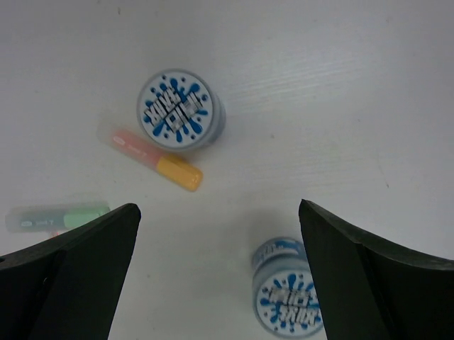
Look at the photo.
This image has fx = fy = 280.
[request] how far ahead along the gripper direction is the orange-capped highlighter at column 172, row 166
[reply] Roughly 10.2 cm.
[request] Does the orange-capped highlighter at column 172, row 166 appear on the right-hand side relative to the gripper? Write 1 for yes and 0 for no.
[reply] 0
